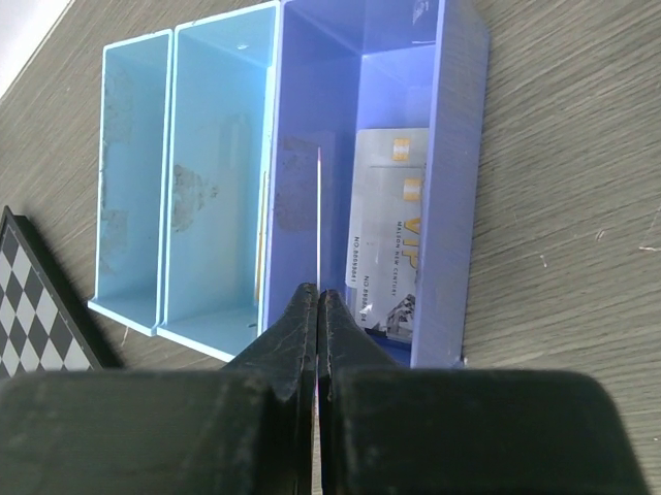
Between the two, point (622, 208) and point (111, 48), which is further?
point (111, 48)

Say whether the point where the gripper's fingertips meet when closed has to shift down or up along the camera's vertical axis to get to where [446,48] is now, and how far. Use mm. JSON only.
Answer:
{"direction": "up", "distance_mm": 89}

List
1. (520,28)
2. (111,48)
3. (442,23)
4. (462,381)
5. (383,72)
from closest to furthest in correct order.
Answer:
(462,381) → (442,23) → (520,28) → (383,72) → (111,48)

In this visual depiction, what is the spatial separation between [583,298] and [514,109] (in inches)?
3.61

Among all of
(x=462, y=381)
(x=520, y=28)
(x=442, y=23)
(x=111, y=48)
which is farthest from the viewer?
(x=111, y=48)

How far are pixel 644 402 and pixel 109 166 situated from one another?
1.035 ft

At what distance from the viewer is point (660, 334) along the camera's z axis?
7.13 inches

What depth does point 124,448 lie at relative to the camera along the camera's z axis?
30 millimetres

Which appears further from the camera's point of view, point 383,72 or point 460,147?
point 383,72

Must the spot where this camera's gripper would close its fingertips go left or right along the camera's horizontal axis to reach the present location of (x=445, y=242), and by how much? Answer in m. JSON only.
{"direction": "right", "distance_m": 0.051}

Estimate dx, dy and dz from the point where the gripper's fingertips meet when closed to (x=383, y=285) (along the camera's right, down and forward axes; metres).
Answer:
(0.032, 0.003, 0.087)

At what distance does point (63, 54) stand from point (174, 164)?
0.321m

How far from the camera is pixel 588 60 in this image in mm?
192

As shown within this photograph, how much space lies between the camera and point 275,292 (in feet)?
0.678

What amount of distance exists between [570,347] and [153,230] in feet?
0.871

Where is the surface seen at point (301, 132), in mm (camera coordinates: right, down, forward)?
(-14, -54, 211)

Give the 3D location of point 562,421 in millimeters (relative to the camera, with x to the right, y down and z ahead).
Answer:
(17, 12, 32)

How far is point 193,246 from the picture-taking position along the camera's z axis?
0.844ft

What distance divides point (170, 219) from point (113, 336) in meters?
0.230

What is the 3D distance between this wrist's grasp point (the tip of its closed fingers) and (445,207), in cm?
6.7

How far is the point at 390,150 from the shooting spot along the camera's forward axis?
0.761 feet

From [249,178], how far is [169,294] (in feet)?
0.294

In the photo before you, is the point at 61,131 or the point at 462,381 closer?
the point at 462,381

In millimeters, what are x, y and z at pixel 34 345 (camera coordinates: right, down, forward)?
(-311, 104, 463)

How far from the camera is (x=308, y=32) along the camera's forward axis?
209 millimetres

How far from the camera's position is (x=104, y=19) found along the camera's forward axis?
406 mm

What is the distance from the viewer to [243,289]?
291mm
